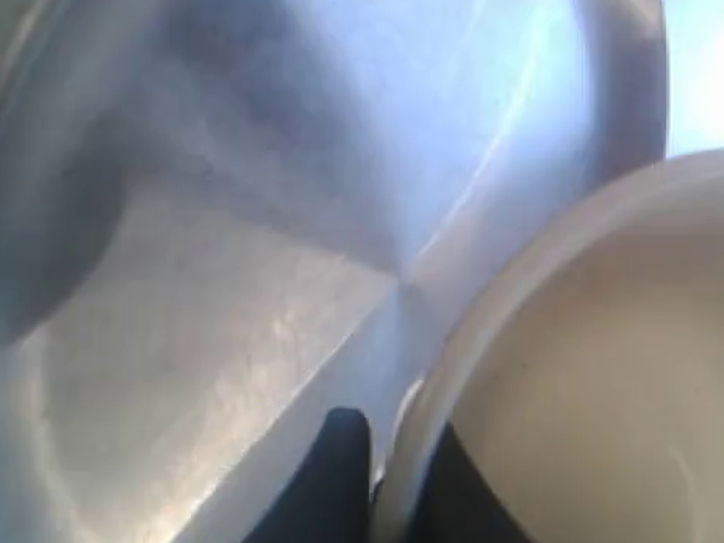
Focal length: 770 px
Give the depth of pixel 229,97 relative to the camera. In millimetres, please. Number only. Answer: 130
Give the depth of pixel 346,138 relative to the camera. In millimetres, please. Number only. Answer: 149
Give the depth of pixel 335,465 relative to the camera. In millimetres, please. Number only. Answer: 98
Give the depth of pixel 133,210 relative to the camera. In millimetres, please. Number only. Answer: 122
Give the depth of pixel 52,528 relative to the camera. In millimetres, please. Number only. Answer: 123
Give the depth of pixel 41,79 relative to the camera. In millimetres, please. Number only. Answer: 110
Would you say pixel 116,249 lies more than 200 mm from where the camera is? (yes/no) Answer: No.
I need the actual distance from pixel 116,249 to pixel 41,79, not the on-screen one. In millimetres, please. Number only. Answer: 27
